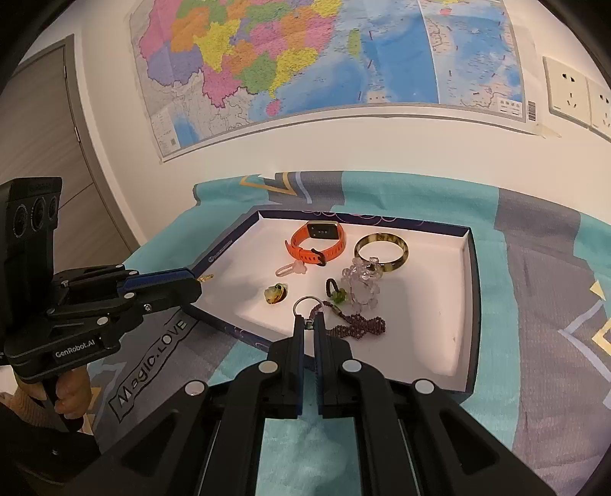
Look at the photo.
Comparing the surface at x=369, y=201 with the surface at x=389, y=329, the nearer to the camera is the surface at x=389, y=329.
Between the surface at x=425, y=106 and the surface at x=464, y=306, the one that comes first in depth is the surface at x=464, y=306.
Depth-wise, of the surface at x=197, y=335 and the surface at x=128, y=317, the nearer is the surface at x=128, y=317.
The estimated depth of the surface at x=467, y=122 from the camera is 22.0 cm.
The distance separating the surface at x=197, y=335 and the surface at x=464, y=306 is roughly 26.8 cm.
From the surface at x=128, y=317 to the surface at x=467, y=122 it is 40.8 cm.
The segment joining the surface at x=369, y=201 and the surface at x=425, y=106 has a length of 18.0 cm.
